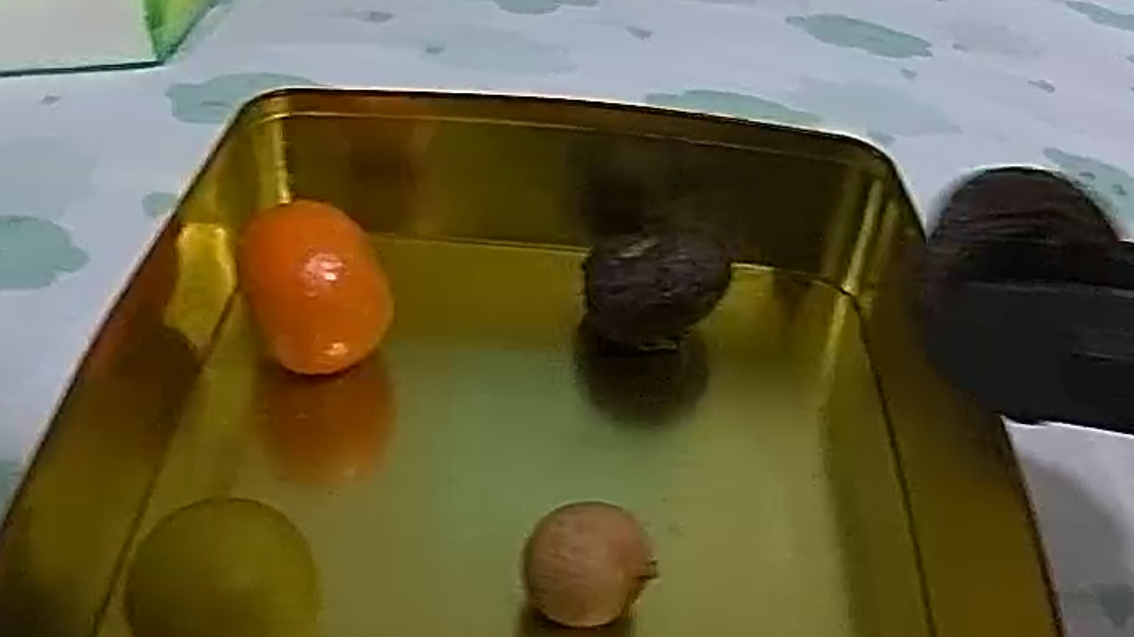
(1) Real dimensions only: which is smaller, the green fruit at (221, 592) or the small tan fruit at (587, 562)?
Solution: The small tan fruit
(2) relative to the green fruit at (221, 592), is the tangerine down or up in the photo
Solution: Up
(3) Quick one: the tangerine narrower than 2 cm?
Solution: No
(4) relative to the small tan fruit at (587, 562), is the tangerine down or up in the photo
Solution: Up
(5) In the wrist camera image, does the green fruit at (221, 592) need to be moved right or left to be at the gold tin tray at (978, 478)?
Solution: Right
